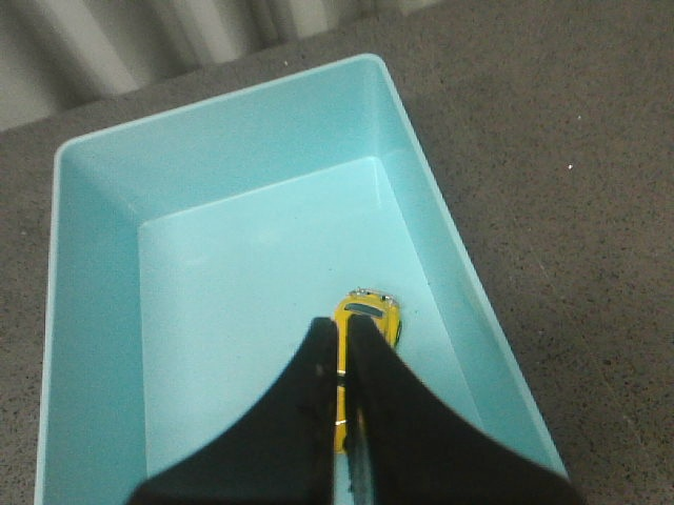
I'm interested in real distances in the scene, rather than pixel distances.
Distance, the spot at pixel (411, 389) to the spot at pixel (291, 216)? About 34.0 centimetres
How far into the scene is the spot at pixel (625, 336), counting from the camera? About 34.0 centimetres
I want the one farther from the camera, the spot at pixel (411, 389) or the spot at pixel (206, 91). The spot at pixel (206, 91)
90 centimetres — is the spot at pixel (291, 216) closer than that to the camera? Yes
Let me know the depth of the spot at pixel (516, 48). About 48.1 centimetres
